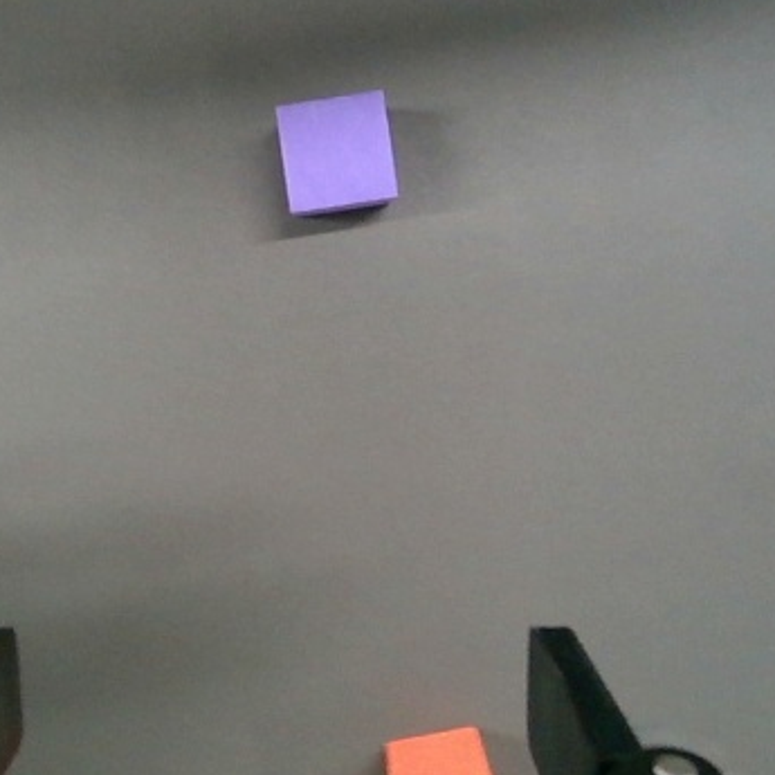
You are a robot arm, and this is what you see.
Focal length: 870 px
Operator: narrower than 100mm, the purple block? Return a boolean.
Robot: true
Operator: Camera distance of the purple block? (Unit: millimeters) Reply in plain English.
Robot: Looking through the camera, the purple block is about 482mm away.
